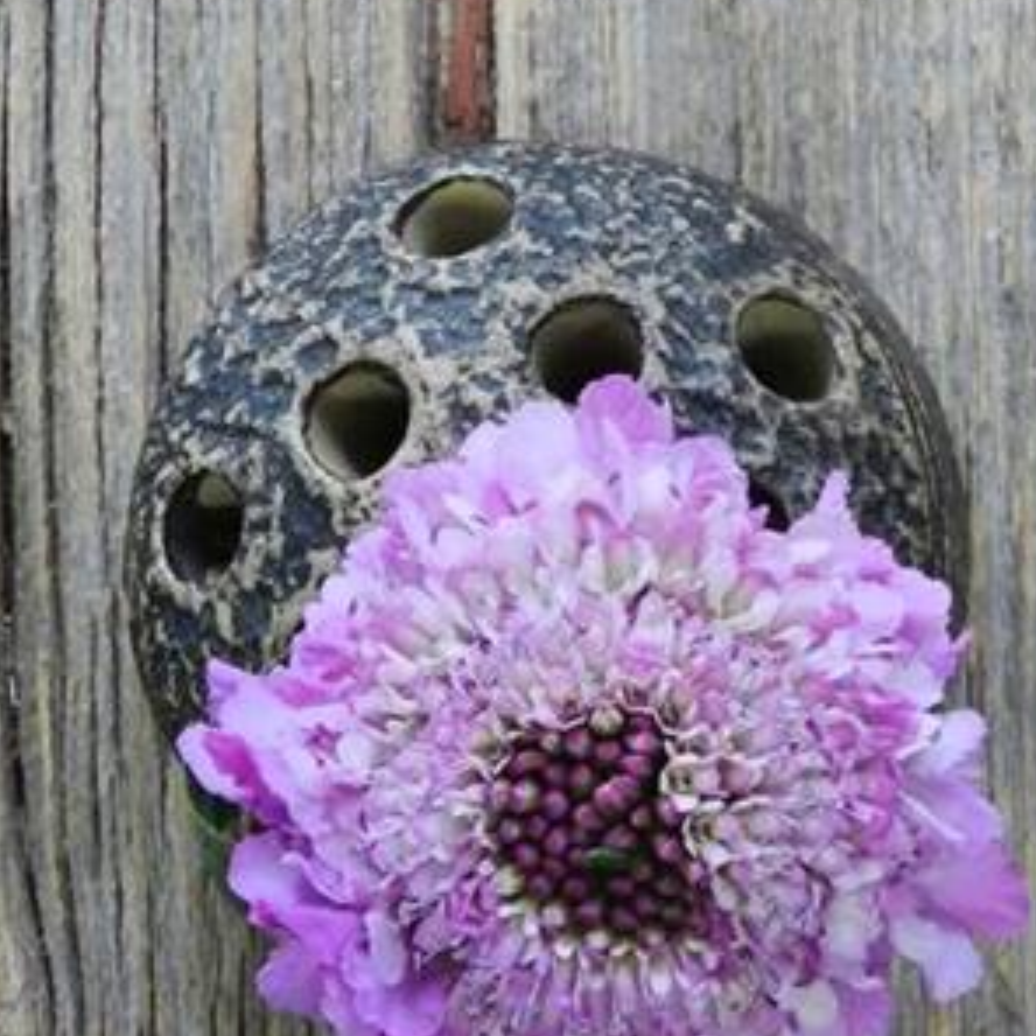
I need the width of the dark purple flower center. 0.019 metres
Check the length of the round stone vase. 0.065 metres
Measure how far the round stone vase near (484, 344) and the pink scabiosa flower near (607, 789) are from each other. 0.047 metres
